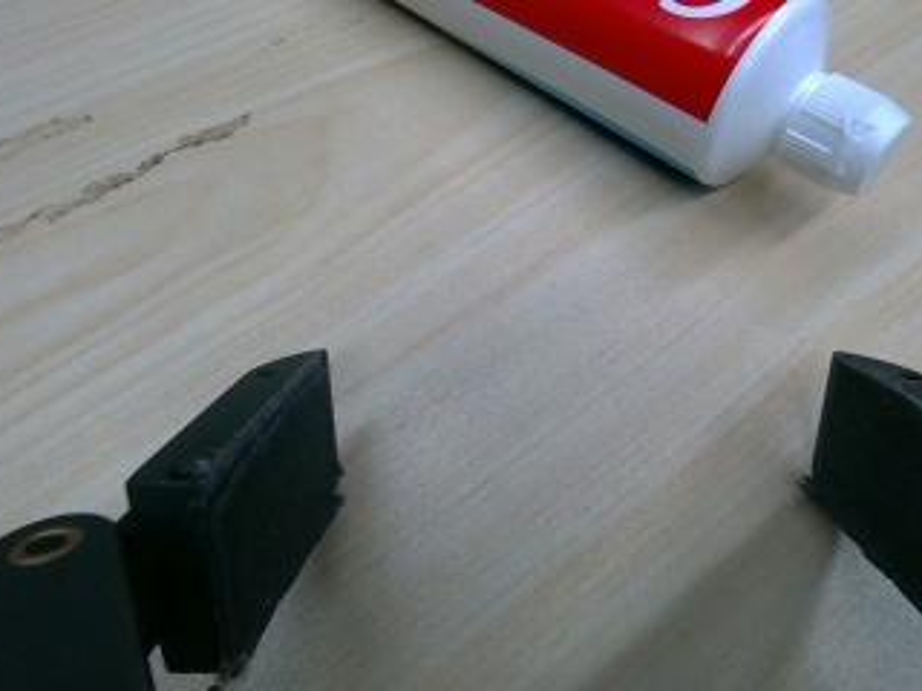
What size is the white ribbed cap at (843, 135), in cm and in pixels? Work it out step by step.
Real span ~ 1.9 cm
Endpoints: (790, 105), (885, 159)
Span in the image = sqrt((885 - 790)**2 + (159 - 105)**2) = 109 px
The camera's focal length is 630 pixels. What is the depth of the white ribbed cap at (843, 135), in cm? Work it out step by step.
Distance = focal length * real span / span in the image = 630 * 1.9 / 109 = 11.0 cm
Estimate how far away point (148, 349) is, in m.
0.116
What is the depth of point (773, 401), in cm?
11.1
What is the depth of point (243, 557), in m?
0.066
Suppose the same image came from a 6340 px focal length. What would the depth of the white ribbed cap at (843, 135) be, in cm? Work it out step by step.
Distance = focal length * real span / span in the image = 6340 * 1.9 / 109 = 110.5 cm
